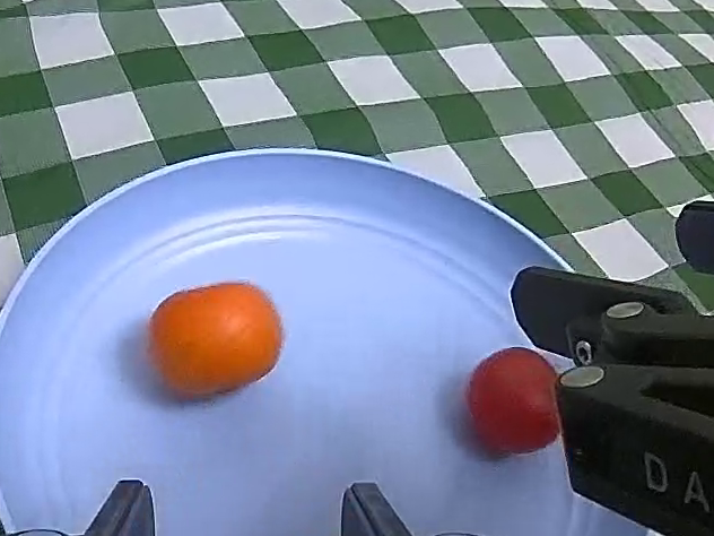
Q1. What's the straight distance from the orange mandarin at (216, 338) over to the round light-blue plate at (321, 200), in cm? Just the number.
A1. 8.2

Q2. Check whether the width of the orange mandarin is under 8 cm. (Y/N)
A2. Y

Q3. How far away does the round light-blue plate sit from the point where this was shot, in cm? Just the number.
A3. 29.1

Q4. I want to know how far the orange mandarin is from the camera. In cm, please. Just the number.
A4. 23.2

